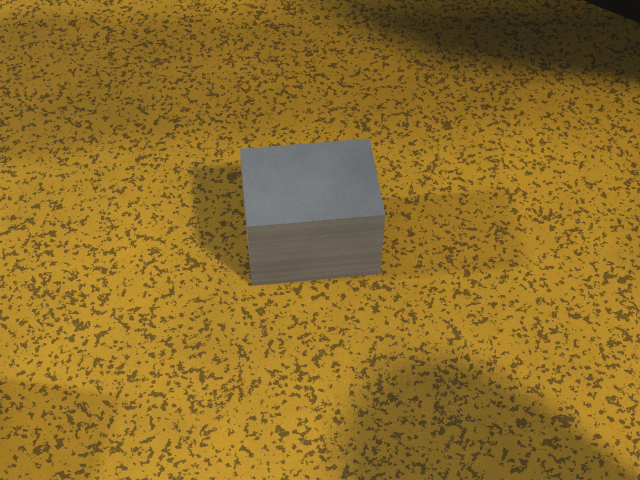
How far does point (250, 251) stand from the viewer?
13.56 inches

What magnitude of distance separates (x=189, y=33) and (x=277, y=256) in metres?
0.139

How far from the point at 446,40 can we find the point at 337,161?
4.56 inches

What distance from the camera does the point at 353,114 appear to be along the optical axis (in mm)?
412

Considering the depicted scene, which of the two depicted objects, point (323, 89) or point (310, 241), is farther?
point (323, 89)

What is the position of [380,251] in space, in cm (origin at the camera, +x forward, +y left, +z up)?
(35.3, -2.1, -0.4)

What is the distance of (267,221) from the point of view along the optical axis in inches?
13.22

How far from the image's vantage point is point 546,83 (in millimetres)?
424

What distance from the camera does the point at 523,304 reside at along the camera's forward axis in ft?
1.164

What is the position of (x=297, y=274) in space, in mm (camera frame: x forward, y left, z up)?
(357, 8, -12)

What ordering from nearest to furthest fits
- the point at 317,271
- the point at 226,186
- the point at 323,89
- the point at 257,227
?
the point at 257,227
the point at 317,271
the point at 226,186
the point at 323,89

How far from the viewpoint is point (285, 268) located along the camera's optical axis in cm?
35.4

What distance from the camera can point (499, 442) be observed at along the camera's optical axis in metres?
0.322

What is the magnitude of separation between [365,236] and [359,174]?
21mm

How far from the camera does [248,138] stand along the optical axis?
0.404 metres

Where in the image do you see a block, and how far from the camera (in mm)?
(312, 211), 339 mm

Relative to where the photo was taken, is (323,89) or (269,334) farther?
(323,89)

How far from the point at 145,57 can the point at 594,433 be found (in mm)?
235
